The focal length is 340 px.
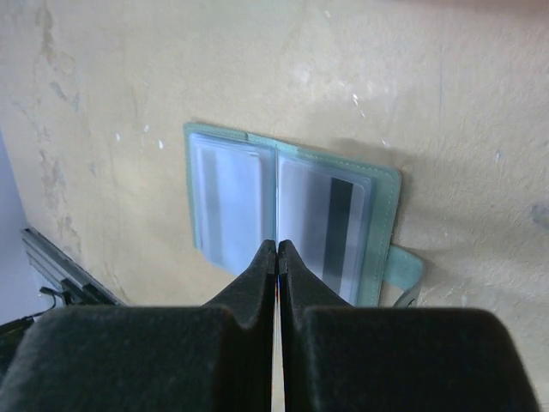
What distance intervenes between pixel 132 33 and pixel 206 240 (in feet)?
0.56

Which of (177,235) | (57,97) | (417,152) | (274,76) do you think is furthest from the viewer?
(57,97)

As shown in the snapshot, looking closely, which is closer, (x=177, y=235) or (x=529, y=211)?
(x=529, y=211)

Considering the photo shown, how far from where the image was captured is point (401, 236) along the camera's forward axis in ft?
0.55

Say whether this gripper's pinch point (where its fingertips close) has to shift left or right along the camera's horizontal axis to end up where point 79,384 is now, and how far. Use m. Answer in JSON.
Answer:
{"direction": "left", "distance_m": 0.017}

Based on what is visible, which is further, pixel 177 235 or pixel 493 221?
pixel 177 235

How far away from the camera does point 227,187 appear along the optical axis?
0.24 meters

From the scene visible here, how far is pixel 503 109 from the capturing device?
126mm

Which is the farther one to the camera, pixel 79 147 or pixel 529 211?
pixel 79 147

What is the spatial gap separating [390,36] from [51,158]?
475 mm

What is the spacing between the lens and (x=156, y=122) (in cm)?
27.2

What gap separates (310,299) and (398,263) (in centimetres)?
10.5

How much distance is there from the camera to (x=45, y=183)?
50.0cm

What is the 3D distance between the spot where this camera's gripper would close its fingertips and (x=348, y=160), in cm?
6.0

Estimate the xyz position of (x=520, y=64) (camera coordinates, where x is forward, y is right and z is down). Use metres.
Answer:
(0.120, 0.086, -0.052)

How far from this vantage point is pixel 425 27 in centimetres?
13.5

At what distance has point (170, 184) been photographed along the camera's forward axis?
0.936 ft

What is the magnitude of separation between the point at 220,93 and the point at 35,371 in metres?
0.21

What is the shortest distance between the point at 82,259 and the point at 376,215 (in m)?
0.47

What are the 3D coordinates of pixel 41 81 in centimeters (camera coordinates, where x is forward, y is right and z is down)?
(39.6, -28.4, -15.4)

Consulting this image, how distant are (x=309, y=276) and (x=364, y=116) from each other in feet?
0.31

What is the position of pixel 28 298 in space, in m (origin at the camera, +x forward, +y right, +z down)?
(0.705, -0.534, 0.186)

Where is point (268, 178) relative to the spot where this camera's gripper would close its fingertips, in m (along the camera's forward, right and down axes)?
(0.061, -0.006, -0.036)

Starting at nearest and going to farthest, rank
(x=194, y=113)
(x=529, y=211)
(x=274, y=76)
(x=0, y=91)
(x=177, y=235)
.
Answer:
(x=529, y=211), (x=274, y=76), (x=194, y=113), (x=177, y=235), (x=0, y=91)

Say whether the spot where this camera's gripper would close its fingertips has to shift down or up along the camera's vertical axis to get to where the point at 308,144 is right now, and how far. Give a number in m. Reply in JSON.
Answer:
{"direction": "up", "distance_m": 0.052}

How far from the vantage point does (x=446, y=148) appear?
0.14 meters

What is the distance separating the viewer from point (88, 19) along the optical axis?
291 millimetres
